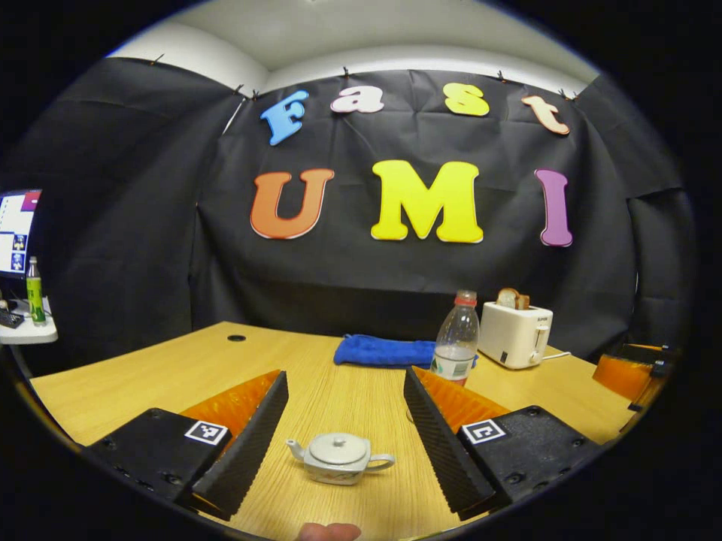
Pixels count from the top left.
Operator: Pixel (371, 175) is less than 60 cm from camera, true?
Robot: No.
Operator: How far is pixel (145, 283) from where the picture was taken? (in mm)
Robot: About 566 mm.
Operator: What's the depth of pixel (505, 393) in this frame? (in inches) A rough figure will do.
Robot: Maybe 13 in.
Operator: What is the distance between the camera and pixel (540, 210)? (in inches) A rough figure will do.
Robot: Pixel (540, 210) sits about 23 in away.
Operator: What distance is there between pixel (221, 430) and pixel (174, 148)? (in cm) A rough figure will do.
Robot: It's about 106 cm.
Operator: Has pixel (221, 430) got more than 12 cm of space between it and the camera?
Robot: No.
